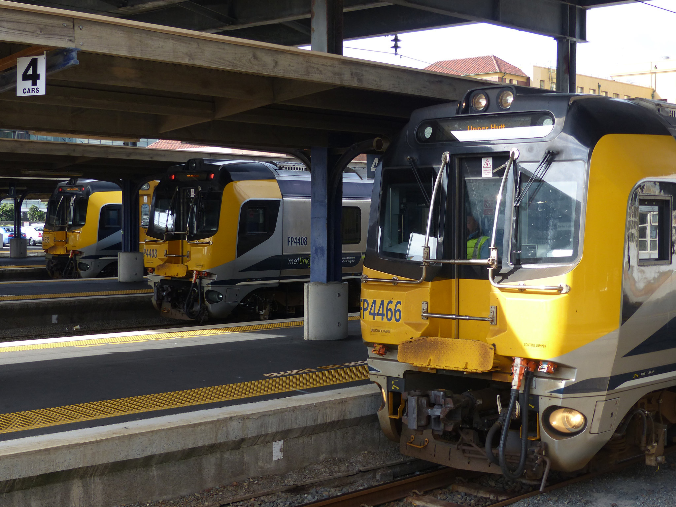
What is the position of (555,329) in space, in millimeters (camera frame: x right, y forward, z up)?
(1578, 5191, -551)

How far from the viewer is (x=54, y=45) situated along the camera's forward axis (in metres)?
5.64

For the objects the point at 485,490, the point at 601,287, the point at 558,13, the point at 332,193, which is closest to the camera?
the point at 601,287

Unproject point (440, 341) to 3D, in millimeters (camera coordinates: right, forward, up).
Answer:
(826, 5773, -709)

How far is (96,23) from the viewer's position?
590cm

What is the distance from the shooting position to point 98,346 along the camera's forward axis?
400 inches

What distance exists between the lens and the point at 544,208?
556 cm

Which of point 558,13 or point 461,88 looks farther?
point 558,13

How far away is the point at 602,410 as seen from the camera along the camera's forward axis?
17.8 feet

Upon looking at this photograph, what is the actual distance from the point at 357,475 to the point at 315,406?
0.75 metres

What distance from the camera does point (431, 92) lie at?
8227mm

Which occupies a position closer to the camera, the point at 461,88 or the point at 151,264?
the point at 461,88

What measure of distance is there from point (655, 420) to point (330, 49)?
6583 millimetres

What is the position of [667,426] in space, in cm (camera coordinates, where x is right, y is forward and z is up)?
(295, 639, -155)

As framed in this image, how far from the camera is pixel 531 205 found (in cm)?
563

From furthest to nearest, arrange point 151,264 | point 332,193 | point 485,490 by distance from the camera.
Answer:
1. point 151,264
2. point 332,193
3. point 485,490

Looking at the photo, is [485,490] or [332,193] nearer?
[485,490]

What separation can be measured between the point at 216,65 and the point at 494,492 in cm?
458

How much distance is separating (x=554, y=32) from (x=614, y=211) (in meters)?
8.92

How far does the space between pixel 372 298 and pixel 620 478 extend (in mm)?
2851

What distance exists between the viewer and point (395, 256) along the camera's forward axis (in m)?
6.40

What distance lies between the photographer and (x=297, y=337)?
11.2 meters

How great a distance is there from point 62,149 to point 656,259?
1344cm
